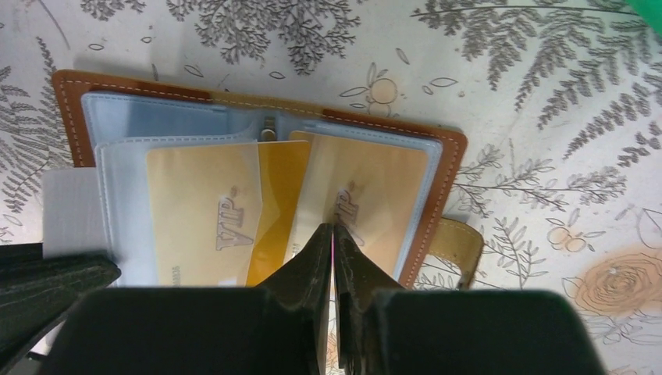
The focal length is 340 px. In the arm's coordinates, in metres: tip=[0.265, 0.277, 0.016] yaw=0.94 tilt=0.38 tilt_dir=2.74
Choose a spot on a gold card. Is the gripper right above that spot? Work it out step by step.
Gold card: pixel (364, 175)
Spot straight below the gripper: (334, 218)
Gap right in the picture ≈ 0.013 m
Gap up in the picture ≈ 0.027 m
Picture right, in the arm's axes = (cos(yaw), sin(yaw)) = (cos(0.94), sin(0.94)) = (0.590, 0.808)
Picture up, in the arm's axes = (-sin(yaw), cos(yaw)) = (-0.808, 0.590)
Move = gap right × picture right + gap up × picture up = 0.013 × (0.590, 0.808) + 0.027 × (-0.808, 0.590) = (-0.014, 0.026) m
New position = tip + move = (0.265, 0.277) + (-0.014, 0.026) = (0.251, 0.303) m
Distance to move = √((-0.014)² + 0.026²) = 0.030 m
Lined up (within 0.02 m)? 0.030 ≥ 0.02, so no
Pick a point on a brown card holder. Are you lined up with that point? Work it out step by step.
Brown card holder: pixel (458, 246)
Spot straight below the gripper: (334, 218)
Gap right in the picture ≈ 0.058 m
Gap up in the picture ≈ -0.010 m
Picture right, in the arm's axes = (cos(yaw), sin(yaw)) = (cos(0.94), sin(0.94)) = (0.590, 0.808)
Picture up, in the arm's axes = (-sin(yaw), cos(yaw)) = (-0.808, 0.590)
Move = gap right × picture right + gap up × picture up = 0.058 × (0.590, 0.808) + (-0.010) × (-0.808, 0.590) = (0.042, 0.041) m
New position = tip + move = (0.265, 0.277) + (0.042, 0.041) = (0.307, 0.318) m
Distance to move = √(0.042² + 0.041²) = 0.059 m
Lined up (within 0.02 m)? 0.059 ≥ 0.02, so no
